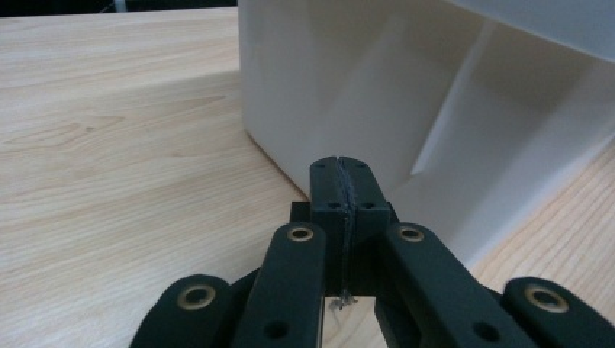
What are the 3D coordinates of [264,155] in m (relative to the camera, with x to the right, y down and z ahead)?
(-0.028, -0.012, 0.203)

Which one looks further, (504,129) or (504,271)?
(504,271)

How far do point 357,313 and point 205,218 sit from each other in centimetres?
8.7

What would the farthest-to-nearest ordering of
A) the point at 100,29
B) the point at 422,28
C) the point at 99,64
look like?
the point at 100,29 → the point at 99,64 → the point at 422,28

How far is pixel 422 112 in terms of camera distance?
0.307 ft

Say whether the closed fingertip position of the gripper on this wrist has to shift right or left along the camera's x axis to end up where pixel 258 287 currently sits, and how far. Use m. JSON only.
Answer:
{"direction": "left", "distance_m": 0.018}

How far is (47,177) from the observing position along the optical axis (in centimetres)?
16.6

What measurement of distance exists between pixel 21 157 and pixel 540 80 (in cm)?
23.6

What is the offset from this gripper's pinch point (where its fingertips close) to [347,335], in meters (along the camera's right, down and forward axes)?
(0.007, 0.059, 0.016)

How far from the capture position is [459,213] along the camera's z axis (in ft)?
0.326

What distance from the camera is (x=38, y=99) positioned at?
0.699 feet

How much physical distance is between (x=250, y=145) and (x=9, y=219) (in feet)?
0.411

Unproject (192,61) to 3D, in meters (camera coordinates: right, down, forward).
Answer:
(-0.104, -0.101, 0.282)

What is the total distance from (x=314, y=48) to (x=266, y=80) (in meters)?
0.045

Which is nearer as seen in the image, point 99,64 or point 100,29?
point 99,64

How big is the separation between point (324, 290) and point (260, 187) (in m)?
0.125

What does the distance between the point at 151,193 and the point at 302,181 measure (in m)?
0.081

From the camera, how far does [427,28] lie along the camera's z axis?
3.21 inches

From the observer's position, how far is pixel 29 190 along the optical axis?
0.522 feet

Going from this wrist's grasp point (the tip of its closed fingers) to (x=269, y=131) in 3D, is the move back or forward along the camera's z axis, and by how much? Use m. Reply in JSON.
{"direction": "forward", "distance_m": 0.067}

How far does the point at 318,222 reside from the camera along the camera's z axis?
7.8 centimetres

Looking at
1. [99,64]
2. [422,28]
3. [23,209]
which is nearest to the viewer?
[422,28]

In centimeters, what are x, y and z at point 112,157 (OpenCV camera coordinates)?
(-11.4, -1.0, 18.3)

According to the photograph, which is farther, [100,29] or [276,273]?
[100,29]

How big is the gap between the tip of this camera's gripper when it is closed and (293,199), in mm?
68

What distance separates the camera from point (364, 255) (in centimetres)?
8.0

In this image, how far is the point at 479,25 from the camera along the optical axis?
72 mm
